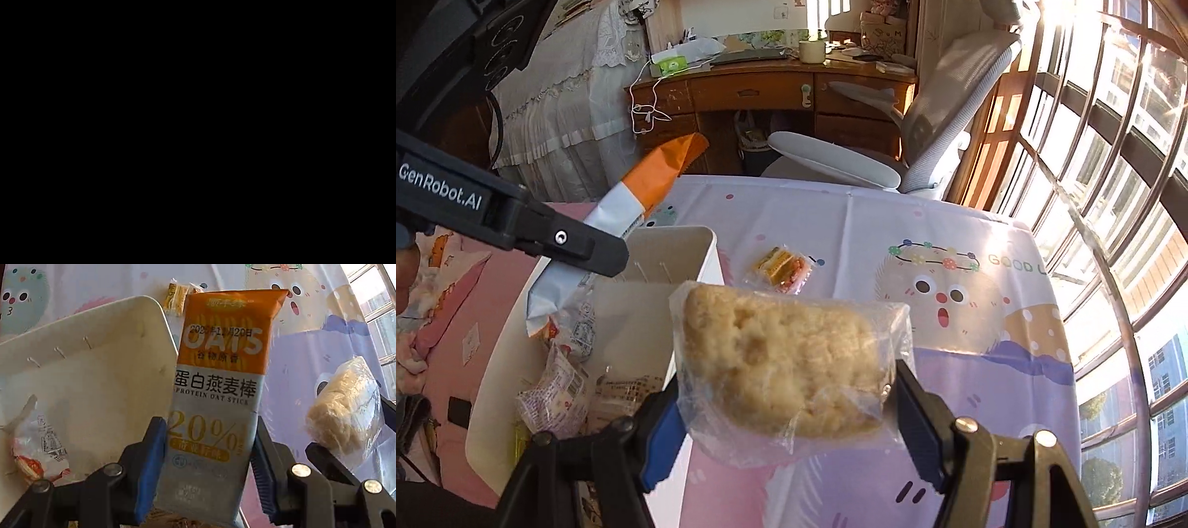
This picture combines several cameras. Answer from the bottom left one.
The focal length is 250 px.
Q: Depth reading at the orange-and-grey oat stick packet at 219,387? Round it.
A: 0.11 meters
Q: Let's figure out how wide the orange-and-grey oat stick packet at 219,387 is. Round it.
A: 0.04 meters
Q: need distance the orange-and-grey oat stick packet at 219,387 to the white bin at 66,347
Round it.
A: 0.23 meters
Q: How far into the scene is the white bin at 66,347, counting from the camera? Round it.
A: 0.26 meters
